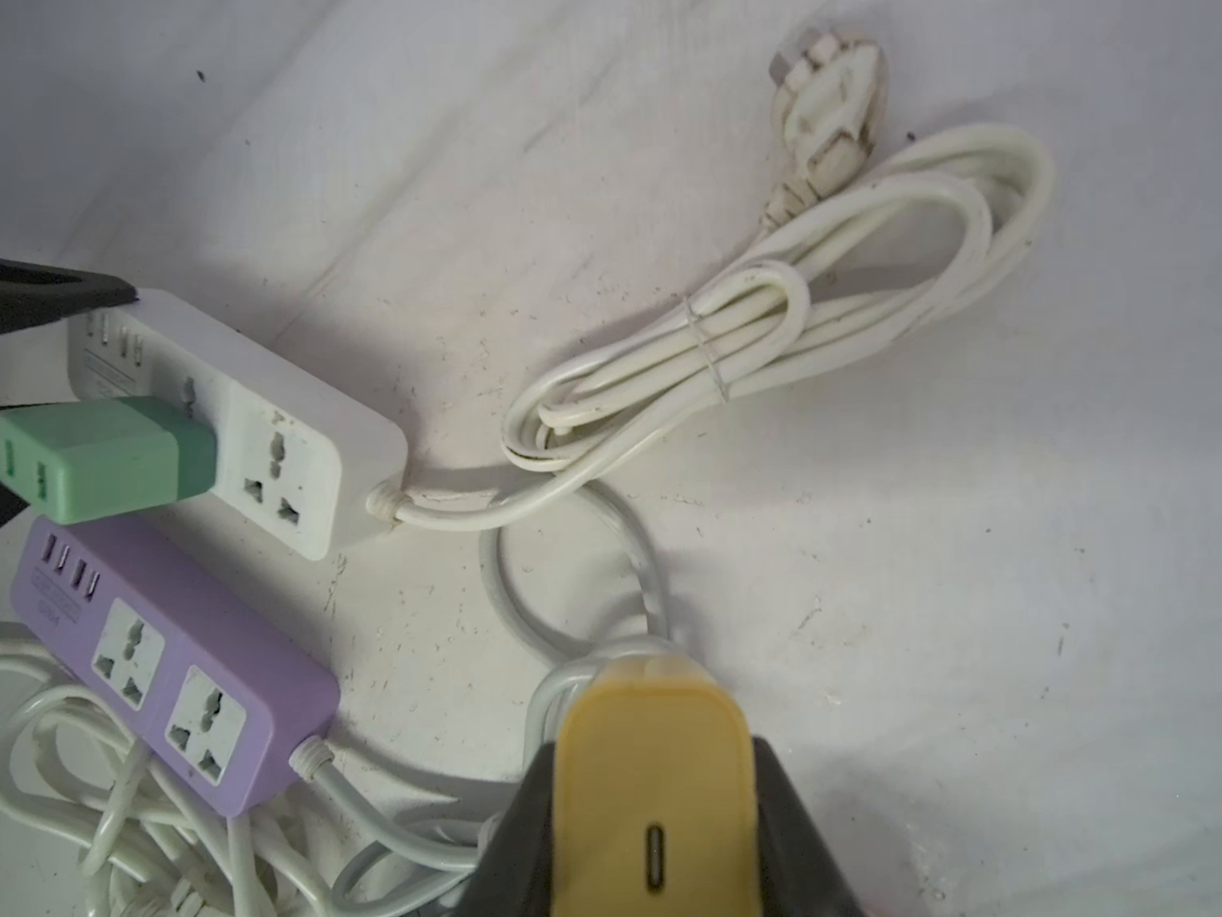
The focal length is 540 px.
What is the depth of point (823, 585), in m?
0.184
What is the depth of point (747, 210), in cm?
19.2
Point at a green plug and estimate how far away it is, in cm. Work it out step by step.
Location: (102, 469)
Edges: (98, 400), (110, 516)
Apparent size = √((110 - 98)² + (516 - 400)²) = 117 px
Real size ≈ 4.2 cm
Depth = focal length · real size / apparent size = 540 · 4.2 / 117 = 19.4 cm
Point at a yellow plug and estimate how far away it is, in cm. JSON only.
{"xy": [654, 827], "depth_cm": 7.4}
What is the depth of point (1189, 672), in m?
0.157
